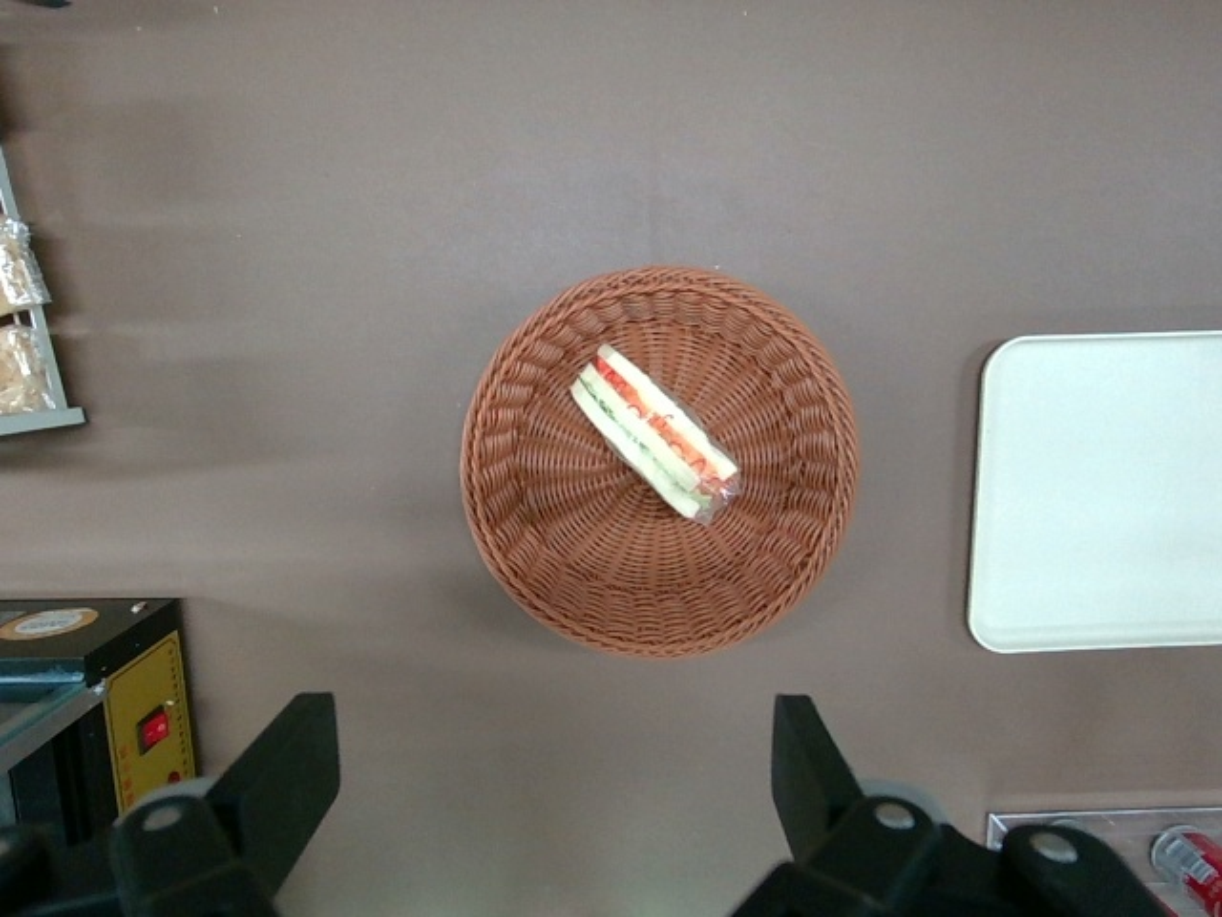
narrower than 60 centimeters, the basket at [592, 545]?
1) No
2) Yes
2
